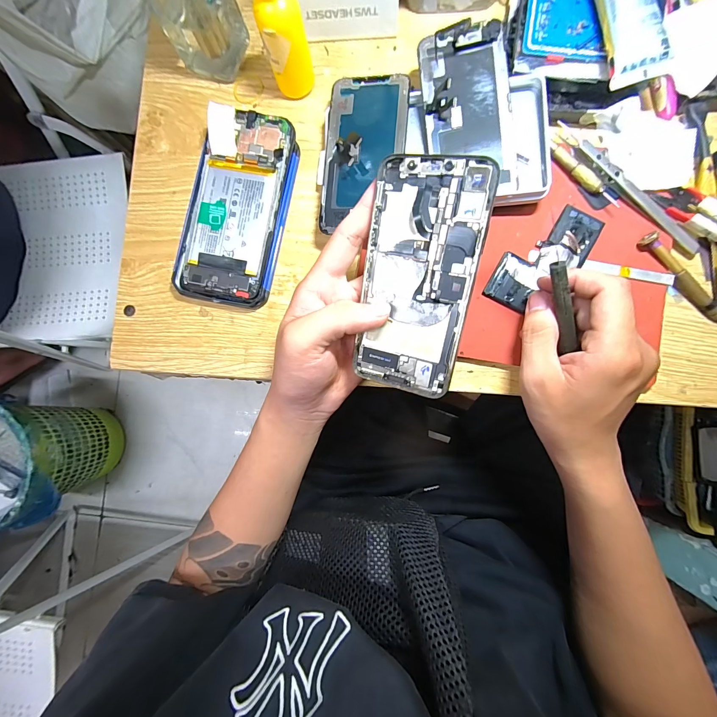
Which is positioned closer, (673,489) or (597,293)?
(597,293)

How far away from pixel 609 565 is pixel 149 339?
16.68 inches

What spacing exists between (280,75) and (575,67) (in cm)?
24.9

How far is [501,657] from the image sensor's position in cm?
23.8

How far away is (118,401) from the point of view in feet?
3.583

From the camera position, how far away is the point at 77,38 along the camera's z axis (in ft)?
1.421

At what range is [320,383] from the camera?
0.225m

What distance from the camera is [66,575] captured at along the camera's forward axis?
3.448ft

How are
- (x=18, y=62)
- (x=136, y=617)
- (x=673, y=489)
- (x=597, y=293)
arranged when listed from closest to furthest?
(x=597, y=293) < (x=136, y=617) < (x=18, y=62) < (x=673, y=489)

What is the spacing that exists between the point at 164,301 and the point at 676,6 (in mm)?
514

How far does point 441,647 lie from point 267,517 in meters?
0.170

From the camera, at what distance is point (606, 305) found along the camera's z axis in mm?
205

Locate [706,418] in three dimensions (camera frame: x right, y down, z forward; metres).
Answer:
(0.644, 0.111, 0.603)

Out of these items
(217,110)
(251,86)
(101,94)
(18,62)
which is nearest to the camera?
(217,110)

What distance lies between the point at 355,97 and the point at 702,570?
34.94 inches

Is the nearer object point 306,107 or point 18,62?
point 306,107

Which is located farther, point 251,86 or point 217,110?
point 251,86

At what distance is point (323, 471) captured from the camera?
37.7 cm

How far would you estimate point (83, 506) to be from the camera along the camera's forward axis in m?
1.082

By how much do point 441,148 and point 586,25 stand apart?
0.151 m

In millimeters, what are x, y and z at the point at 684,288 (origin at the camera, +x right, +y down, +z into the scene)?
(264, -56, 264)

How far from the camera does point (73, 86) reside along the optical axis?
0.465 meters

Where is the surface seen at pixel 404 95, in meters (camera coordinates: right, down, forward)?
(0.038, -0.221, 0.275)
